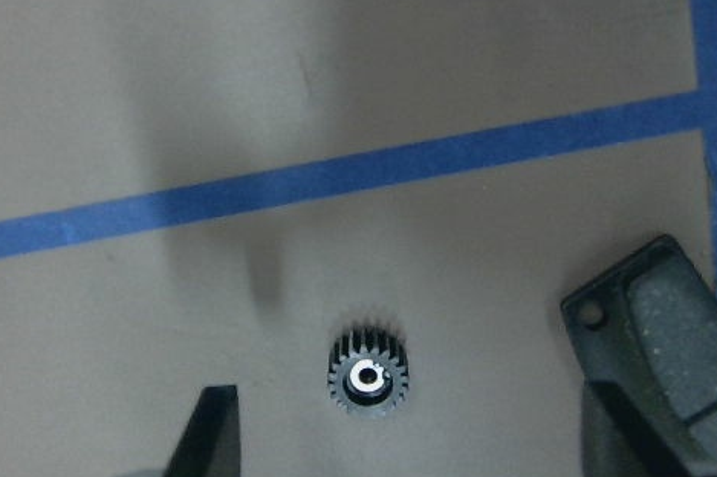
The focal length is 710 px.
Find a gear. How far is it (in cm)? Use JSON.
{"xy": [367, 361], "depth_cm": 18.8}
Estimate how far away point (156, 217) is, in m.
0.19
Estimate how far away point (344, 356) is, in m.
0.19
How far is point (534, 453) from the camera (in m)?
0.20
